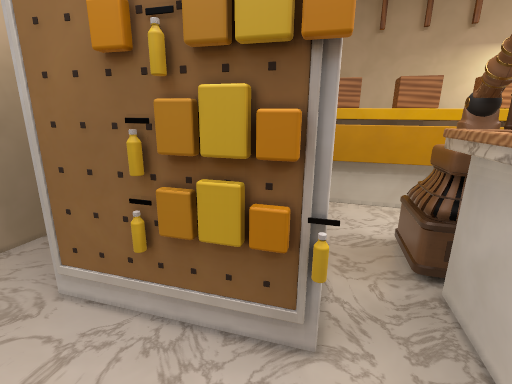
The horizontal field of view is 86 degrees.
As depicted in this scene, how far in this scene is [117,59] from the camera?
92.7cm

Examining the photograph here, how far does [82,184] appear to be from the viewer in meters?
1.105

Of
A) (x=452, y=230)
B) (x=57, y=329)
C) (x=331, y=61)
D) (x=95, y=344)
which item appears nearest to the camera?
(x=331, y=61)

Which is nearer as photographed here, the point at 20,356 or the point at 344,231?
the point at 20,356

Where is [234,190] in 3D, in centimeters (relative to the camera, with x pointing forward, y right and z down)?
(87.2, -6.8, -0.5)

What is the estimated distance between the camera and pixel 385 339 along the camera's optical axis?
108.9 centimetres

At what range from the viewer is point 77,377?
2.997 feet

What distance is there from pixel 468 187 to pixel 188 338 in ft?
4.395

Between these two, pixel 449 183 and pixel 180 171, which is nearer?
pixel 180 171

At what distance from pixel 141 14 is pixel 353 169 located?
7.693 ft

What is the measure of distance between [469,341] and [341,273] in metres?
0.606

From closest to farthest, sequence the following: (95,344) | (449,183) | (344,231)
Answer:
1. (95,344)
2. (449,183)
3. (344,231)

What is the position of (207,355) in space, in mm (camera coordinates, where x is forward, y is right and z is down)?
(1005, -178, 600)

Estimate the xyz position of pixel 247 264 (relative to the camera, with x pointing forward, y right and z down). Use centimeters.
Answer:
(98.4, -3.1, 26.0)

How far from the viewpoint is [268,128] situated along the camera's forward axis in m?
0.794

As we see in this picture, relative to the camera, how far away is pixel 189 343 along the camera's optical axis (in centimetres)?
105.7

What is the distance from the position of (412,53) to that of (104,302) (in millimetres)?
4137

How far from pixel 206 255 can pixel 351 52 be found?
3.656m

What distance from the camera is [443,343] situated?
1073 mm

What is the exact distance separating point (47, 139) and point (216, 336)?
1039 mm

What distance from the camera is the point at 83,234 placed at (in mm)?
1172

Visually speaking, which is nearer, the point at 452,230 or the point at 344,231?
the point at 452,230

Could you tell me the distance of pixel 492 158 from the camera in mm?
872
